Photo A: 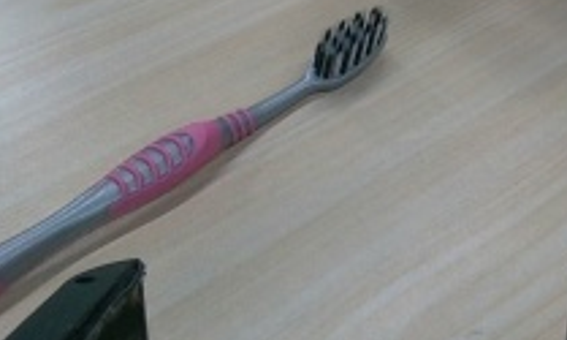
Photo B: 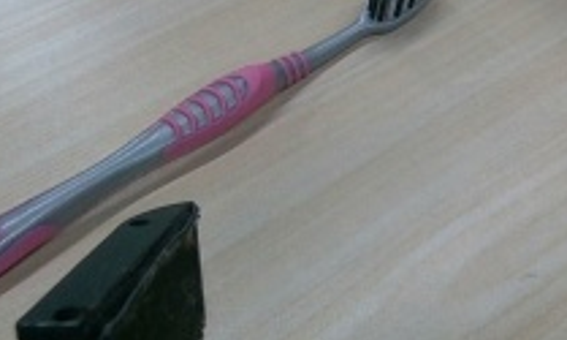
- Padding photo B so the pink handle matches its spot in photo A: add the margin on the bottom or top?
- top
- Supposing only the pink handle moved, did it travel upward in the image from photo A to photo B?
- yes
